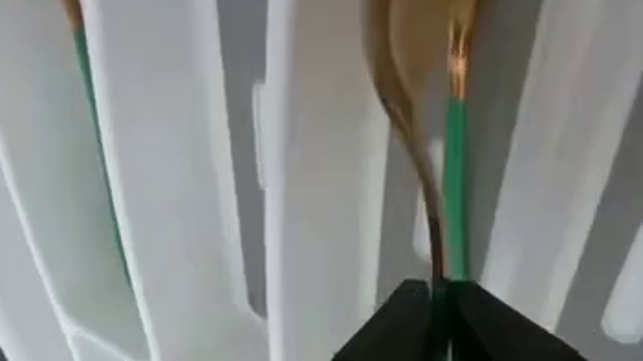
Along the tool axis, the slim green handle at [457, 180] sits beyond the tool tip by 0.056 meters.
